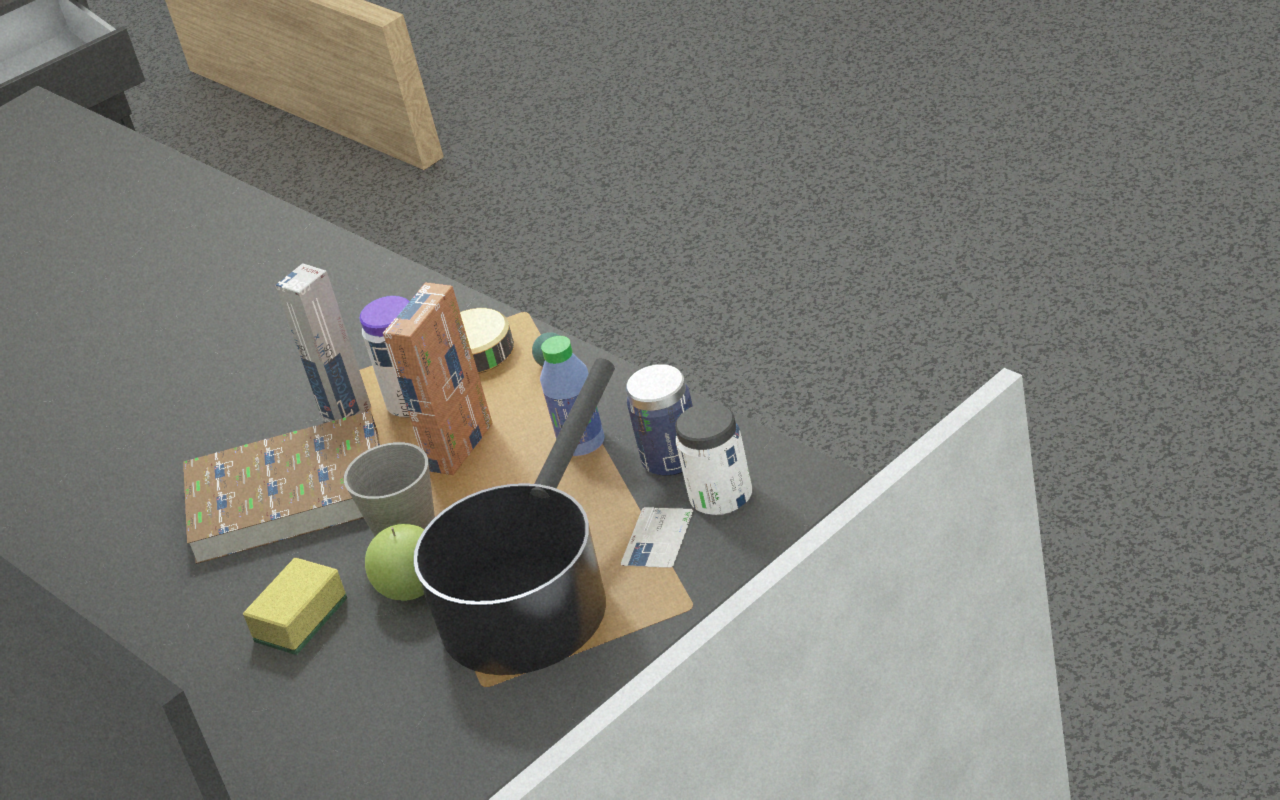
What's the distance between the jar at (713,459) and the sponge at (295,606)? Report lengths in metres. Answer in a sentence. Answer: Measured in 3D, the distance from the jar at (713,459) to the sponge at (295,606) is 0.43 m.
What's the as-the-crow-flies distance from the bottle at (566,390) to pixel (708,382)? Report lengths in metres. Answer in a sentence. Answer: The Euclidean distance from the bottle at (566,390) to pixel (708,382) measures 1.18 m.
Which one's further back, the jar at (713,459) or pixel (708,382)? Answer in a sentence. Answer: Checking the jar at (713,459) against pixel (708,382), the farther from the camera turns out to be pixel (708,382).
